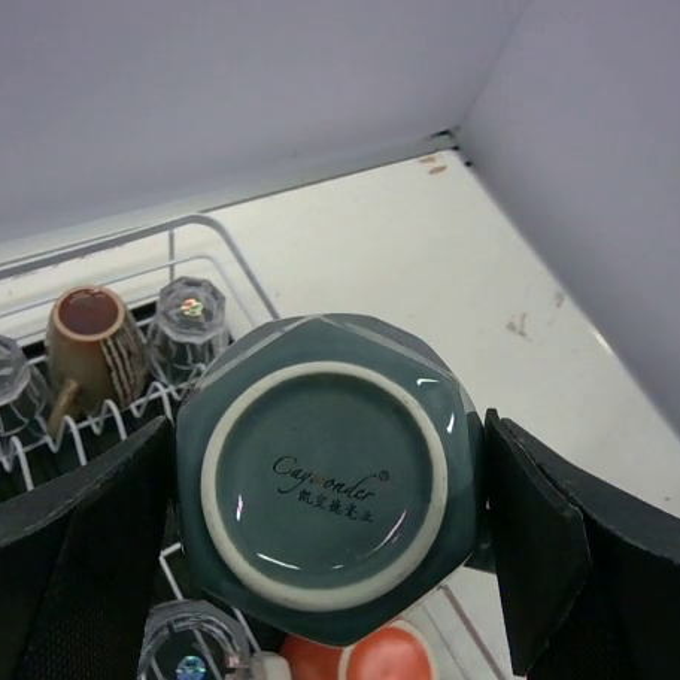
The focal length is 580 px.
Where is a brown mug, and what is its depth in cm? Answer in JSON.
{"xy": [96, 343], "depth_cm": 35.7}
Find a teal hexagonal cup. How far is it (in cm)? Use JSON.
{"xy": [328, 477], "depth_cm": 11.1}
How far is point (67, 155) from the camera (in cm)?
49.1
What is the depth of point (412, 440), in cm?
11.2
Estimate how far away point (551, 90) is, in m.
0.69
